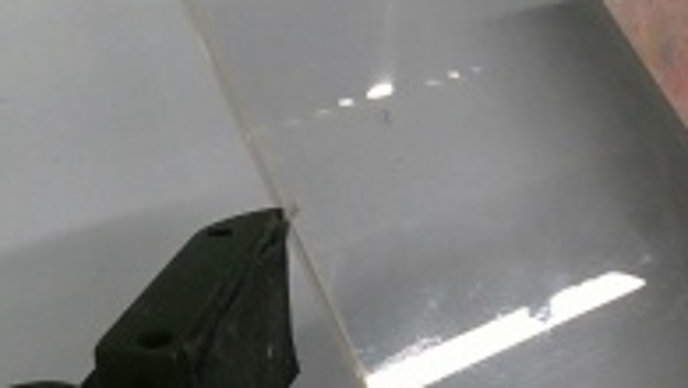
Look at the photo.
Query: Any idea how far the surface at 12,192 is from the surface at 407,206?
Result: About 64 mm.
Query: how far away is the surface at 474,58 from the camera in this shot
Result: About 155 mm.
Query: please estimate depth for the surface at 213,368
Result: About 74 mm.
Query: does the surface at 33,195 sit further than 300 mm away from the lens
Answer yes or no.
Result: No.
Query: What's the camera depth reading for the surface at 619,280?
Result: About 145 mm.
